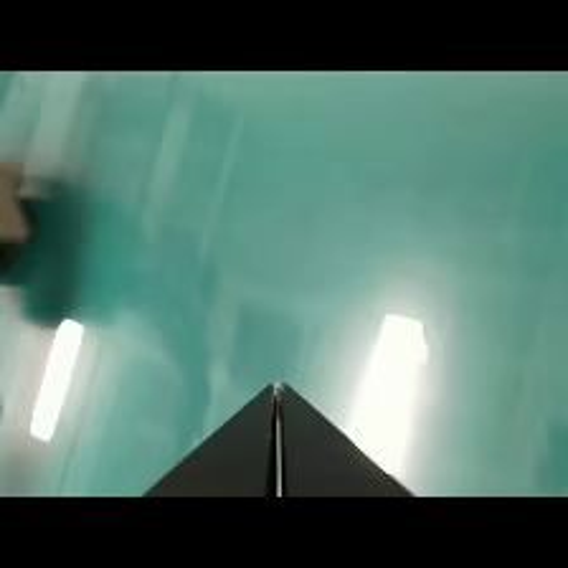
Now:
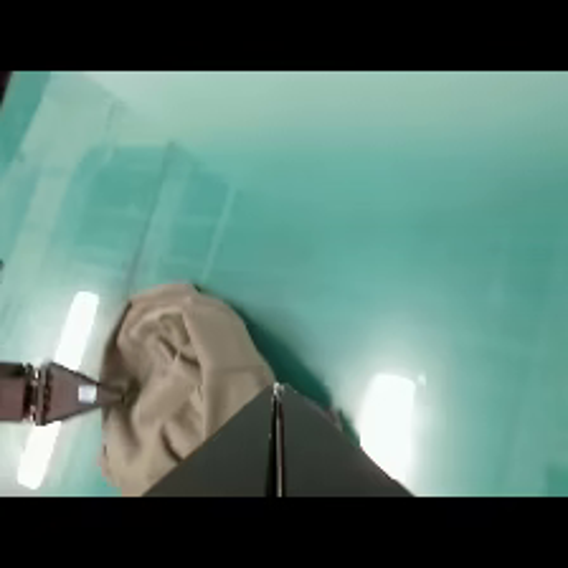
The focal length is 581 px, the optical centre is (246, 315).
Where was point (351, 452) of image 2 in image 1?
on the gripper
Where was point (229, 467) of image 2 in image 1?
on the gripper
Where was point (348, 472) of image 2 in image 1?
on the gripper
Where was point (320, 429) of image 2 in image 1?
on the gripper
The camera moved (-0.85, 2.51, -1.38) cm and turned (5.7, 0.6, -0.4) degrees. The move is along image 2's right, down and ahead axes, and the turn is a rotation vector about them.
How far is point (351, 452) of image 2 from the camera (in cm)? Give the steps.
Match in image 1: it moves with the camera, so can't triangulate
Depth ≈ 12.2 cm
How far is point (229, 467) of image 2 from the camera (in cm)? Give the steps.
Match in image 1: it moves with the camera, so can't triangulate
Depth ≈ 11.5 cm
